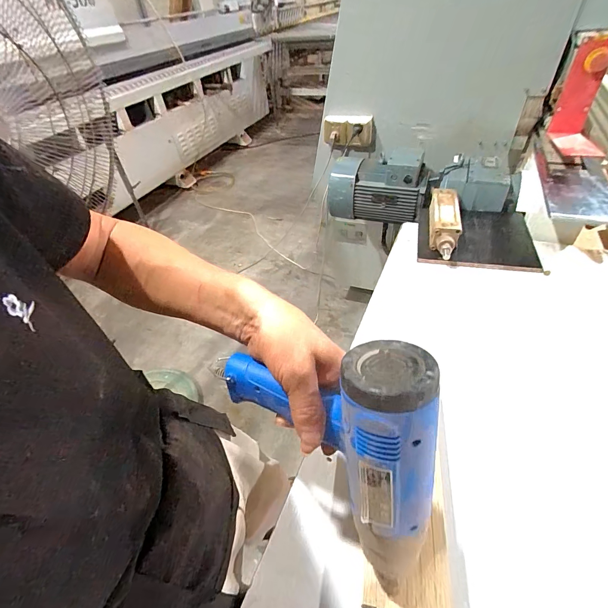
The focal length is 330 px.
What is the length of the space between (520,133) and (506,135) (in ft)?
0.133

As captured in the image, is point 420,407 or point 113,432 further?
point 113,432

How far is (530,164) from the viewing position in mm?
1012

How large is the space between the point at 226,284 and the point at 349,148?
113.2 cm

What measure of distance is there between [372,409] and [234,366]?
0.148m

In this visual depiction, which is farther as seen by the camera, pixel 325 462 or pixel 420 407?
pixel 325 462

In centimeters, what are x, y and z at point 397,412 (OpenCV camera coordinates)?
(5.9, 6.8, 20.8)

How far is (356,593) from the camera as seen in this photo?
1.277ft

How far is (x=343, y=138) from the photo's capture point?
1209 millimetres

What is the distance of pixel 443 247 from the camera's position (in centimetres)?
77.5

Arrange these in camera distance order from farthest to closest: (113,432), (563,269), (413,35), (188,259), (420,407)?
(413,35) → (563,269) → (188,259) → (113,432) → (420,407)

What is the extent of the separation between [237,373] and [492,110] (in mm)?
1160

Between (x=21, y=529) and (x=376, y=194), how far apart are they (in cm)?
109.1

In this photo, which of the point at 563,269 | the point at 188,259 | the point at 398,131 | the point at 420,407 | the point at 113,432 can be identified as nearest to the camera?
the point at 420,407

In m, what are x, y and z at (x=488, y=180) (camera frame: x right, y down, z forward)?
(0.516, -0.345, 0.919)

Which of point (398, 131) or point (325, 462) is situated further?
point (398, 131)

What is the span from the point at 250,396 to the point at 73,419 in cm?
13.6

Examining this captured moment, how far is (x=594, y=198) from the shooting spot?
73.6cm

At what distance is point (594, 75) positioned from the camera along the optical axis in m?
0.847

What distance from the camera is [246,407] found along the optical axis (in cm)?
149.9

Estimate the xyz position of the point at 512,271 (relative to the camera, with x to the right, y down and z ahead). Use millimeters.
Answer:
(494, -78, 778)

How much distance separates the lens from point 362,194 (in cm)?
110.4

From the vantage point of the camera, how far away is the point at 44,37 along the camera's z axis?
0.747 m
